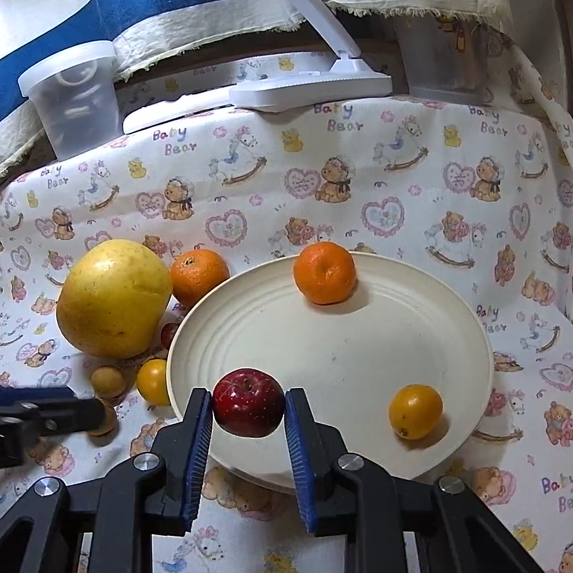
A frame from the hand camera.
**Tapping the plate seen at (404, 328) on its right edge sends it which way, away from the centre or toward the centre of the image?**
toward the centre

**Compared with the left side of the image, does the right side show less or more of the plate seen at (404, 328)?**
more

